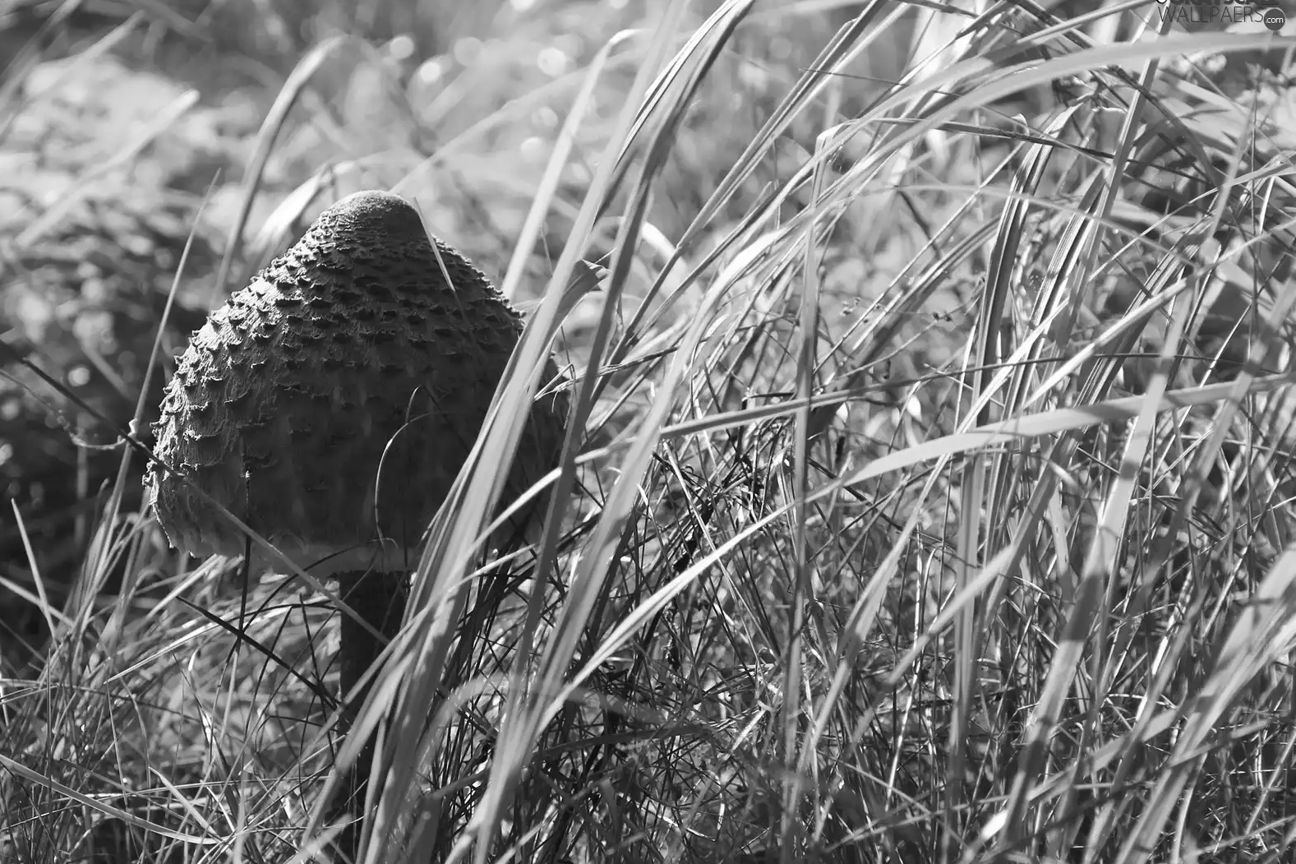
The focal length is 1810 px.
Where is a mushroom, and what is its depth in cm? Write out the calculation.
Pixel: (340, 413)
Edge pixels: (349, 792), (411, 205)
Apparent size = √((411 − 349)² + (792 − 205)²) = 590 px
True size ≈ 14.0 cm
Depth = focal length × true size / apparent size = 1810 × 14.0 / 590 = 42.9 cm
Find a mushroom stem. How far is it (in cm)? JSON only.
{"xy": [351, 669], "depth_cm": 45.3}
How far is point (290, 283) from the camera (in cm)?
43.7
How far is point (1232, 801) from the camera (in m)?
0.389
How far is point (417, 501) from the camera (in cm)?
42.4
